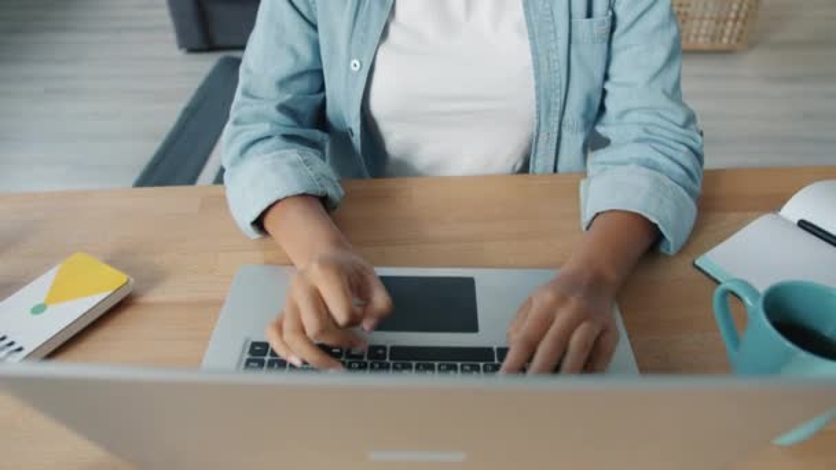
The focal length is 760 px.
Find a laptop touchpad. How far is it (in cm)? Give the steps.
Pixel: (431, 304)
Endpoints: (392, 301), (475, 307)
Apparent size = √((475 − 392)² + (307 − 301)²) = 83 px
Physical size ≈ 7.4 cm
Depth = focal length × physical size / apparent size = 760 × 7.4 / 83 = 67.8 cm
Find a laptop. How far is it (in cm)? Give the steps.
Pixel: (413, 327)
Endpoints: (215, 327), (619, 319)
Apparent size = √((619 − 215)² + (327 − 319)²) = 404 px
Physical size ≈ 35.4 cm
Depth = focal length × physical size / apparent size = 760 × 35.4 / 404 = 66.6 cm
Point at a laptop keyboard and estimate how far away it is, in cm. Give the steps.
Pixel: (388, 360)
Endpoints: (245, 357), (503, 357)
Apparent size = 503 − 245 = 258 px
Physical size ≈ 21.5 cm
Depth = focal length × physical size / apparent size = 760 × 21.5 / 258 = 63.3 cm
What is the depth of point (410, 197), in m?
0.807
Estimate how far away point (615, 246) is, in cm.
70.2
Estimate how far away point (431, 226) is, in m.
0.772
